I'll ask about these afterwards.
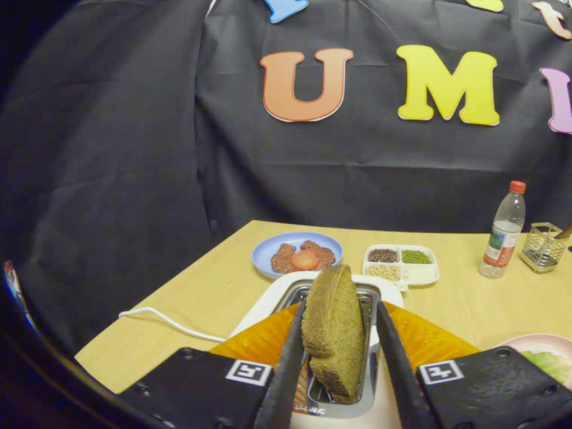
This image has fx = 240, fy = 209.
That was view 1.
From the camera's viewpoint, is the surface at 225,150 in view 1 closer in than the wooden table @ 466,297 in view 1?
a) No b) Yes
a
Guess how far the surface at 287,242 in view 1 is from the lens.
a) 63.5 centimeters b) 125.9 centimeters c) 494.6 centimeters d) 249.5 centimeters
a
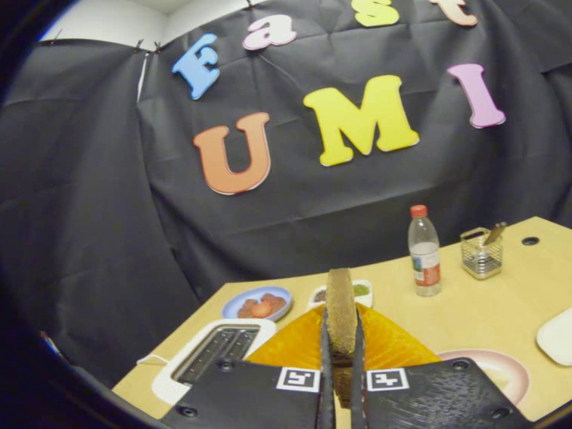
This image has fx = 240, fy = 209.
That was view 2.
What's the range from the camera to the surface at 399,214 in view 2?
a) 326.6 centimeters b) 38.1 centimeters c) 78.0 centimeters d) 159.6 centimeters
c
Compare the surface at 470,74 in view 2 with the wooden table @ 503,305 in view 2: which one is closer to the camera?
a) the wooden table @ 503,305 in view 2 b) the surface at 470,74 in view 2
a
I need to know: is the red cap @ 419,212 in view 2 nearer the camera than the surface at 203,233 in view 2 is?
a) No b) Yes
b
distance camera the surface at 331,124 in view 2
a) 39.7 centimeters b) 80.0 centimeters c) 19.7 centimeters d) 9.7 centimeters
b
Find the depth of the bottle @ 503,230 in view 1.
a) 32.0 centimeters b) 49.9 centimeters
a
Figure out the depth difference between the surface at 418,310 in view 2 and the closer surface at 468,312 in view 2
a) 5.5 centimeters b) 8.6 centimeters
b
